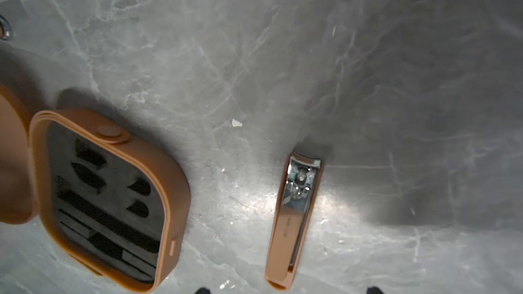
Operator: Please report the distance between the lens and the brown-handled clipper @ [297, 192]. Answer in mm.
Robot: Around 128 mm.
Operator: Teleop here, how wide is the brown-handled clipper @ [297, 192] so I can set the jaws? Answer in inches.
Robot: Around 0.8 in.
